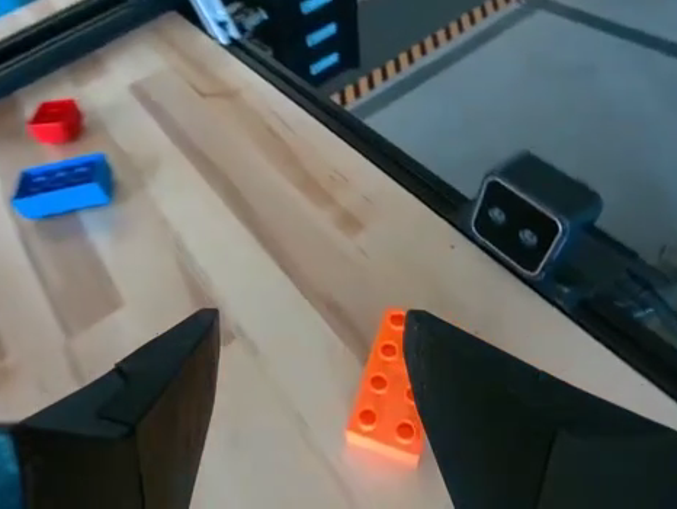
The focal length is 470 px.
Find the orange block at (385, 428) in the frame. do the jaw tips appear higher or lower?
The jaw tips are higher in the frame.
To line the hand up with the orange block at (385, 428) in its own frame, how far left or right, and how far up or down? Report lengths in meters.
Move the gripper 0.038 m right and 0.089 m down.
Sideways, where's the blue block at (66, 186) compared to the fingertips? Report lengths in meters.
Estimate: 0.162 m left.
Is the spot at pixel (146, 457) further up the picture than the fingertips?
No.
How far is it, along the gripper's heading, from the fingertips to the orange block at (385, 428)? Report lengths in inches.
Estimated 2.9 in.
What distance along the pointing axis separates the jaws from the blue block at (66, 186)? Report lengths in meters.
0.232 m from the fingertips.
